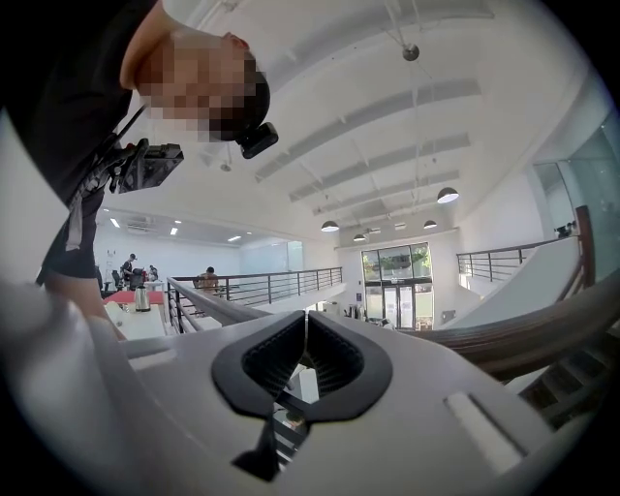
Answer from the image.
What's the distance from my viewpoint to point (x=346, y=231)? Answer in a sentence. It's 6.58 m away.
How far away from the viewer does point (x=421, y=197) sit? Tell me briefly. Around 3.96 m.
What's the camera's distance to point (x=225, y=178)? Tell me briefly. 2.76 m.
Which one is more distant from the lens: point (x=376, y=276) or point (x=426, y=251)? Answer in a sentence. Point (x=376, y=276) is more distant.
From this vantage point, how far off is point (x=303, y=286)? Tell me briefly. Maybe 4.50 m.
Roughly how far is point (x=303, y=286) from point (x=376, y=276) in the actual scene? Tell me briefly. approx 3.50 m
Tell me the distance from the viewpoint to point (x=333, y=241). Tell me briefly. Maybe 6.48 m.
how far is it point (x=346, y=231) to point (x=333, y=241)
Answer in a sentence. It's about 0.78 m.
